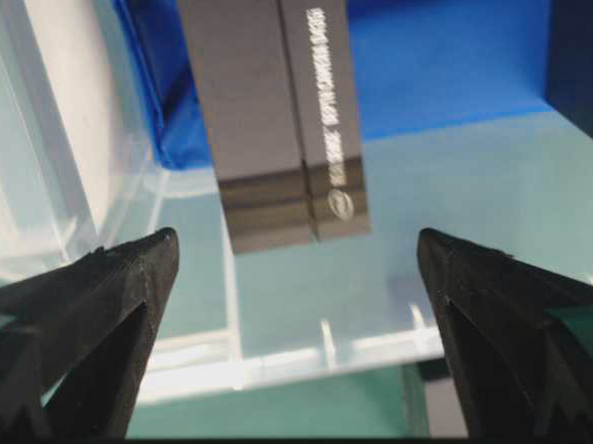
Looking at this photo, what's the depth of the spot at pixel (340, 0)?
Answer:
20.1 cm
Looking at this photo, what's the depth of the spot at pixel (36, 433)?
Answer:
9.4 cm
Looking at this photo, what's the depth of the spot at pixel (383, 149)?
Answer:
31.4 cm
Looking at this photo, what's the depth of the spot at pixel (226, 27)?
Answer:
20.1 cm
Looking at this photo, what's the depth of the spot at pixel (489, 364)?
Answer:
13.3 cm
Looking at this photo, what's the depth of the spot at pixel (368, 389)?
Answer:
43.5 cm
